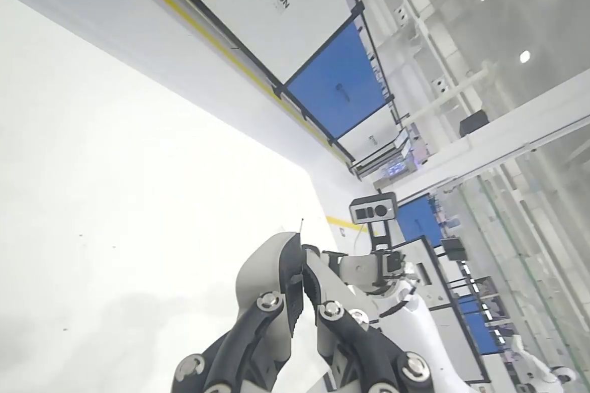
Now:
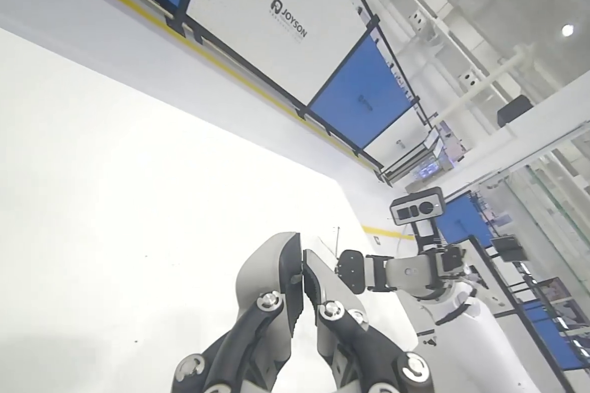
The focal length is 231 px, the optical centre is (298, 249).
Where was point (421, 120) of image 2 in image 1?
[394, 119]
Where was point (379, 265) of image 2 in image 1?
[334, 261]
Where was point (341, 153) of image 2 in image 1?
[315, 140]
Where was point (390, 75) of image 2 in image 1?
[369, 67]
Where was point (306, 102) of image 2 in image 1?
[283, 81]
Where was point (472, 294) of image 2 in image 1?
[411, 292]
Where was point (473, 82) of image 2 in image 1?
[443, 89]
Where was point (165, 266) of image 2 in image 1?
[121, 249]
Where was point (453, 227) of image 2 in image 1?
[413, 225]
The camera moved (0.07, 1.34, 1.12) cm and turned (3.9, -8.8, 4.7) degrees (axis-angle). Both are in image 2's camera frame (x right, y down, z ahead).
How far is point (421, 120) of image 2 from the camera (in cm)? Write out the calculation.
In image 1: (394, 119)
Lens distortion: small
Corrected for the turn = (394, 119) rotated by (-3.9, 8.8, -4.7) degrees = (423, 121)
Shift in x = 423 − 421 = 2 px, too small to triangulate
Estimated depth ≈ 312.6 cm
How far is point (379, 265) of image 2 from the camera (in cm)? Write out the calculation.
In image 1: (334, 261)
Lens distortion: small
Corrected for the turn = (334, 261) rotated by (-3.9, 8.8, -4.7) degrees = (373, 273)
Shift in y = 273 − 265 = 8 px, too small to triangulate
Estimated depth ≈ 30.3 cm
